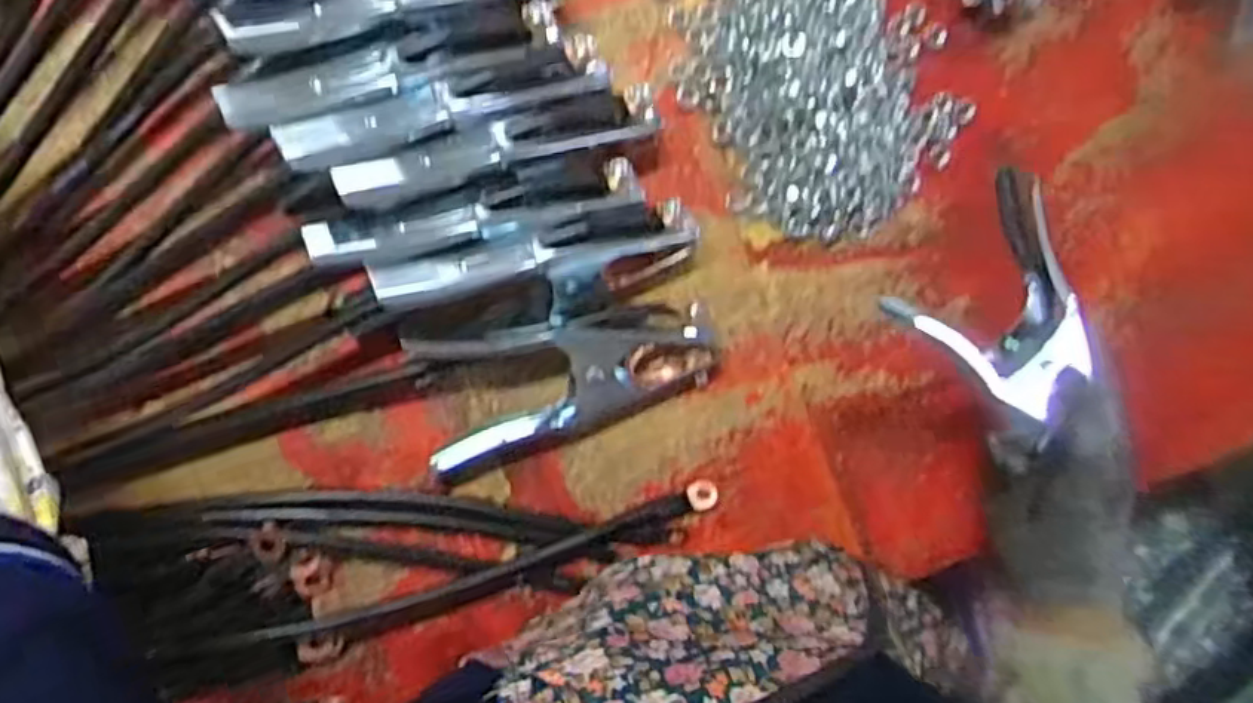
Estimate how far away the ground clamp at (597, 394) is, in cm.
47.5
